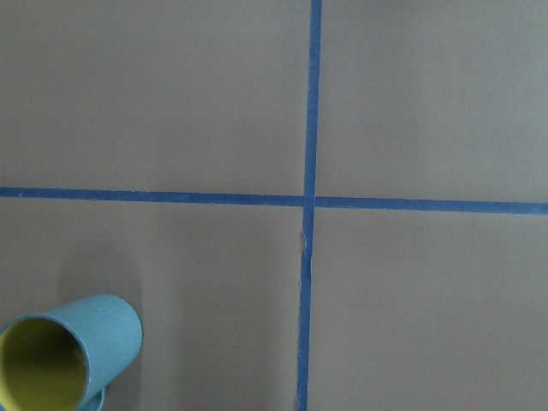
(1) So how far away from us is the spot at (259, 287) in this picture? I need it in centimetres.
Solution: The spot at (259, 287) appears at a camera distance of 37.0 cm.
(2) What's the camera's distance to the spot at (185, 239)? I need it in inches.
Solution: Looking through the camera, the spot at (185, 239) is about 14.9 in away.
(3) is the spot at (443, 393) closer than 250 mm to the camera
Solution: No
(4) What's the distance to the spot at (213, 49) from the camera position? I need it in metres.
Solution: The spot at (213, 49) sits 0.385 m from the camera.
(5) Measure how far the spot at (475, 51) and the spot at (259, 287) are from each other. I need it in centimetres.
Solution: In the real scene, the spot at (475, 51) and the spot at (259, 287) are separated by 29.4 cm, point to point.
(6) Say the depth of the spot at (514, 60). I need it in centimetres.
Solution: In camera coordinates, the spot at (514, 60) has a depth of 35.7 cm.
